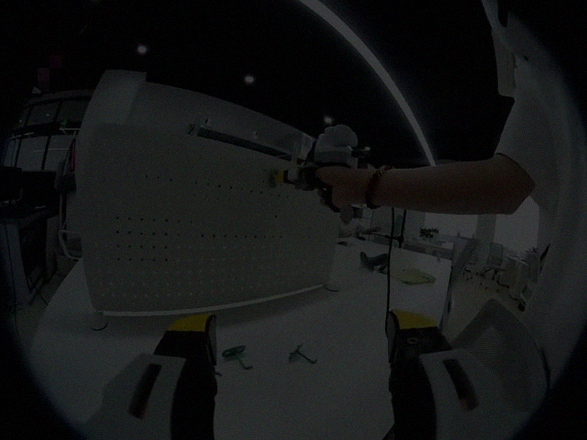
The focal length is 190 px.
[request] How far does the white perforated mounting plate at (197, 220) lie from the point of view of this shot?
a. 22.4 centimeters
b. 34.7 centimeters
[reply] b.
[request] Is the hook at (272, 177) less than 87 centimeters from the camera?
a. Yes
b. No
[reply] a.
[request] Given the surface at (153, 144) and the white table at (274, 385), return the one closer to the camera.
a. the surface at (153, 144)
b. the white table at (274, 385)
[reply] b.
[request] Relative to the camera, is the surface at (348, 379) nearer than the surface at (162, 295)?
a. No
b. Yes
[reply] b.
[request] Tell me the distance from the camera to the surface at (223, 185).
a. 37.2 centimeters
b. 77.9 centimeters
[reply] a.
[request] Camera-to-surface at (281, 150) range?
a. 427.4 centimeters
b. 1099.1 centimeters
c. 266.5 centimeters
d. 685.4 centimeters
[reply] c.
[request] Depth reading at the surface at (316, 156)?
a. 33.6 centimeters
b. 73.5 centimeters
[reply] a.
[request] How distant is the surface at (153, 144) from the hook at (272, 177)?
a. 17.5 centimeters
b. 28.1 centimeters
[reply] b.
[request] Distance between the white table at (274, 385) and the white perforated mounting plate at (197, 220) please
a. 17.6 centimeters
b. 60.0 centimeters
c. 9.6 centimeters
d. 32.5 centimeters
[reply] d.
